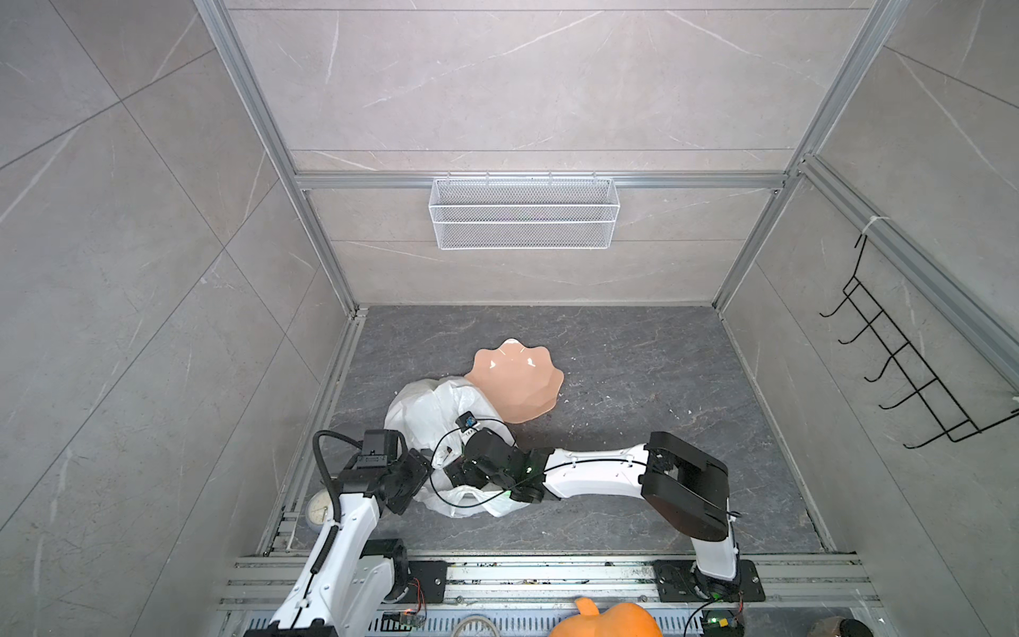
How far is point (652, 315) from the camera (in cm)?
121.2
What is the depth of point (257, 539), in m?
0.842
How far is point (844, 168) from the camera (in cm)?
80.6
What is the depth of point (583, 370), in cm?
107.7
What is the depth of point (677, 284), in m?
1.210
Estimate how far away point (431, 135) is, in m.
0.863
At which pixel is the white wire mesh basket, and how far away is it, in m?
(573, 217), 0.897 m
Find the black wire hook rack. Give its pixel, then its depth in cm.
(930, 394), 64.4 cm
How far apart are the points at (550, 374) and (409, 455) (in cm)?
41.1
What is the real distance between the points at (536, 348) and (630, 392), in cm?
27.7
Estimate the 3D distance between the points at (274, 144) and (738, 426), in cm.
127.0
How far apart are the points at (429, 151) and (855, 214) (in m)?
0.888
